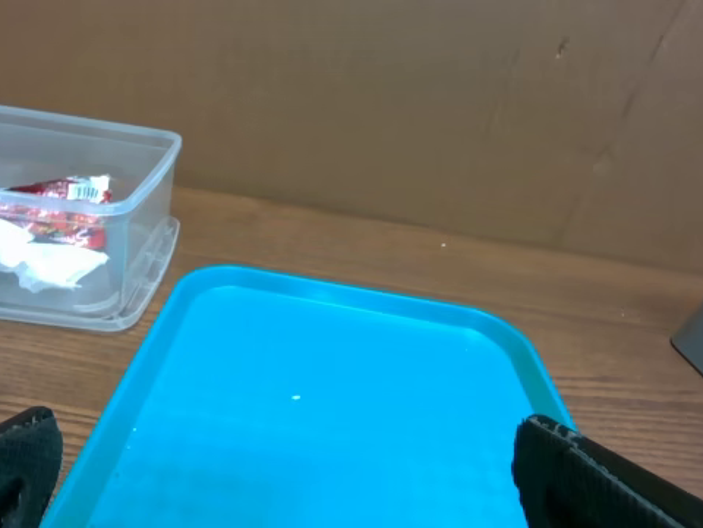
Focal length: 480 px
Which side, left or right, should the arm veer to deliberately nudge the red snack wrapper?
Left.
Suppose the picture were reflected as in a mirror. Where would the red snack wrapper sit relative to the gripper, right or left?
Right.
